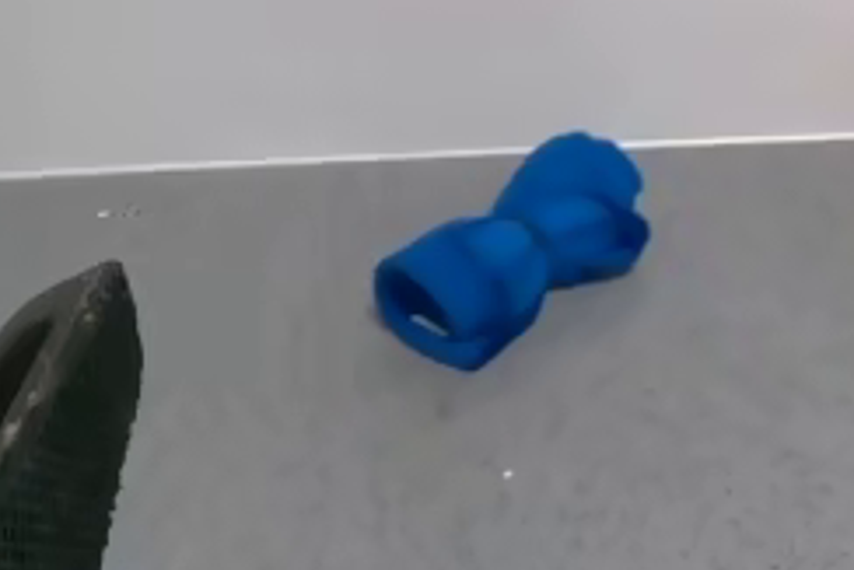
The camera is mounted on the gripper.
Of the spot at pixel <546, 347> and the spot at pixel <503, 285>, the spot at pixel <546, 347> is lower.
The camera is fourteen inches above the work surface.
